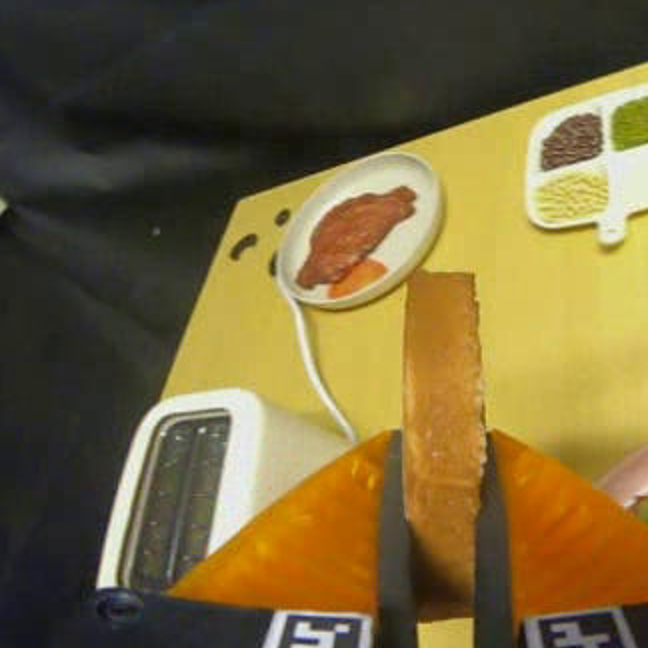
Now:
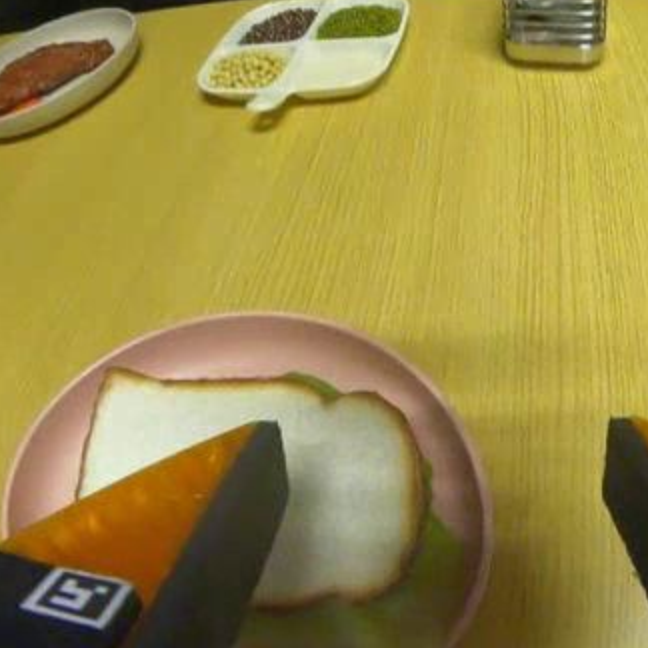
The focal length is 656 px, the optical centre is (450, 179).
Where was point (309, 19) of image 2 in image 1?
[595, 126]
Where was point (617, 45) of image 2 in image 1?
out of view
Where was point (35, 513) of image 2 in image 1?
hidden
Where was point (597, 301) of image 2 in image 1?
out of view
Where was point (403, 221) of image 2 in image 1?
out of view
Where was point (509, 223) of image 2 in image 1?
out of view
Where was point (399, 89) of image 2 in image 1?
out of view
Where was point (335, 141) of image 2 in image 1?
out of view
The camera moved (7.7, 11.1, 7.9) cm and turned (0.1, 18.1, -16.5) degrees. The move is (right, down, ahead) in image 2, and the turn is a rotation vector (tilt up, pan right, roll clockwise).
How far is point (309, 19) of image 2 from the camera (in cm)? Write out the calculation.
Match in image 1: (595, 126)
Lens distortion: too large to triangulate
Depth by eye ≈ 53.2 cm
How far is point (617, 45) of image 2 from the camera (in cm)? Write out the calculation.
Match in image 1: out of view, so can't triangulate
Depth by eye ≈ 48.2 cm
